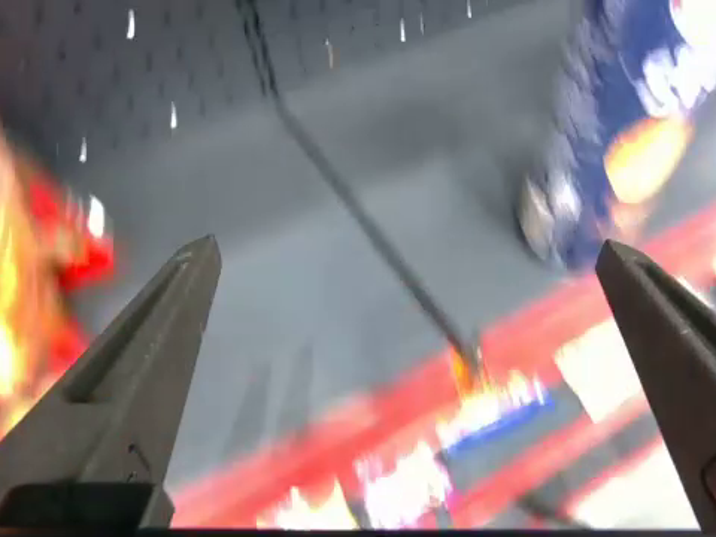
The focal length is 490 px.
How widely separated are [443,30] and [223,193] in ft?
0.922

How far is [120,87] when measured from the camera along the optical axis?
1.311 feet

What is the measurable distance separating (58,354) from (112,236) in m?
0.130

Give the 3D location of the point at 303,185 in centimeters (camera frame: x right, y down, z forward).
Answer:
(-4.0, -6.1, 36.5)

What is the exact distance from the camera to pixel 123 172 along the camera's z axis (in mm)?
406

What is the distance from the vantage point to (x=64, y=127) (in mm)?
401

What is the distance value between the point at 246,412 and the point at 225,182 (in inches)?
7.51

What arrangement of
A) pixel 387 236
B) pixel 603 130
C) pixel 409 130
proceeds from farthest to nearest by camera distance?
pixel 409 130 → pixel 387 236 → pixel 603 130

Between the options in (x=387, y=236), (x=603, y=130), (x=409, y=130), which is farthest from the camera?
(x=409, y=130)

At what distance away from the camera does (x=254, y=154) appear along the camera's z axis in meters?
0.397

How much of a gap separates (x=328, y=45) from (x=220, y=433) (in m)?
0.345

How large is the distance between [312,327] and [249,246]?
8.2 cm

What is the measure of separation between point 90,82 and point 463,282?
0.327 m

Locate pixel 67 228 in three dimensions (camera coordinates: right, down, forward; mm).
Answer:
(-184, -25, 316)

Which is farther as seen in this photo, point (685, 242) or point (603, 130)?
point (685, 242)

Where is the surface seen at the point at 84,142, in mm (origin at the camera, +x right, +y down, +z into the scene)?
(-227, -105, 414)

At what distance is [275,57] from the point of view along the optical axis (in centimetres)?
43.1

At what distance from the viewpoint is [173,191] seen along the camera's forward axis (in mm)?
380

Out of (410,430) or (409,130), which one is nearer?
(410,430)

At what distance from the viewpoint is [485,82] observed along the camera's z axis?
420mm

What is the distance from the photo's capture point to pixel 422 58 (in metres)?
0.455

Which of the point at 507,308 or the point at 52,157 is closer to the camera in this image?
the point at 507,308

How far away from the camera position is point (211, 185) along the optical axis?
37.8 cm
